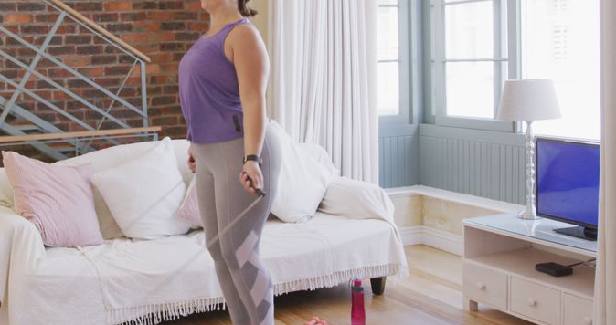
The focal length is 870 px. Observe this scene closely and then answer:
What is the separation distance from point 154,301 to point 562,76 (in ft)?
8.78

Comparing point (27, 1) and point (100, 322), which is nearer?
point (100, 322)

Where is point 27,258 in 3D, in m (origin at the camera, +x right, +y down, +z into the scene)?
(-1.19, 0.41, 3.62)

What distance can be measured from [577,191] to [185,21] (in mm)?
3029

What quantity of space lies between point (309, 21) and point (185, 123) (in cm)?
136

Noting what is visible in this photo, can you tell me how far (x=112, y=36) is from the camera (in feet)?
17.5

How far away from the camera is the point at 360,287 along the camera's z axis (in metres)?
4.03

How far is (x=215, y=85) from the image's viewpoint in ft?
9.51

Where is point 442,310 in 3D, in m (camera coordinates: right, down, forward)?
(0.66, 0.73, 4.36)

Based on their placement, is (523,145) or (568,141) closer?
(568,141)

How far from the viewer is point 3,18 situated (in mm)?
5351

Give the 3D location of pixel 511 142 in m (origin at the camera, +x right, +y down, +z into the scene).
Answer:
(1.20, -0.12, 5.27)

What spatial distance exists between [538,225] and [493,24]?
1.66m

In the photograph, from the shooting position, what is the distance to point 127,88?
580 cm

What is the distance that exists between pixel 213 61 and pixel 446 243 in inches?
124

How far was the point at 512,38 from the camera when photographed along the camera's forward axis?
5240mm

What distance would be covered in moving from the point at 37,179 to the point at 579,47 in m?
3.00

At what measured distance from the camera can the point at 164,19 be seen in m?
5.89

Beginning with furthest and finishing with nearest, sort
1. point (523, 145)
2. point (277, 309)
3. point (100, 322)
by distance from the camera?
1. point (523, 145)
2. point (277, 309)
3. point (100, 322)

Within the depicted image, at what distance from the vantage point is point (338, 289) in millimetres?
4710

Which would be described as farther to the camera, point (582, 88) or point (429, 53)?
point (429, 53)

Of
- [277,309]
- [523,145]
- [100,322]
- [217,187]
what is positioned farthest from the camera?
[523,145]

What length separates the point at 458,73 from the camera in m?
5.72
